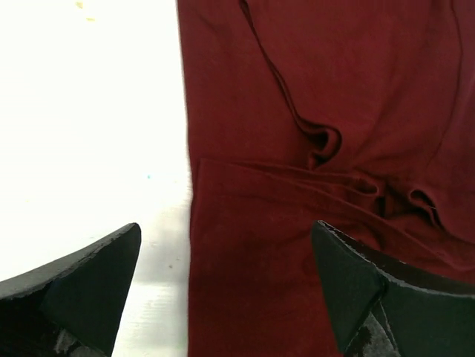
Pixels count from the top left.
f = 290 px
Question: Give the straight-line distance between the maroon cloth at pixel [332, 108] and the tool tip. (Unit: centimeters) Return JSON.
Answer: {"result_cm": 12.5}

